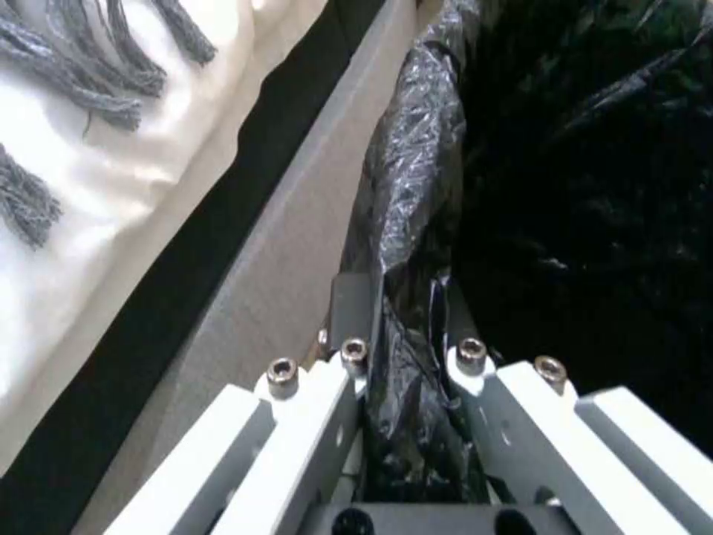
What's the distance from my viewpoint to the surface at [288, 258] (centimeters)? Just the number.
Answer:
46.9
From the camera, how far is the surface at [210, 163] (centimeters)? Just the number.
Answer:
32.8
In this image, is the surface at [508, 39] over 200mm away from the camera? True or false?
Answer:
False.
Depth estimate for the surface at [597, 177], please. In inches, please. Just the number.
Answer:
6.9
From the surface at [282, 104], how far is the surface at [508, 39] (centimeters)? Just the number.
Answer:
36.1
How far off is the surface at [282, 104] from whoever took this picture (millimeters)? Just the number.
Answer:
460
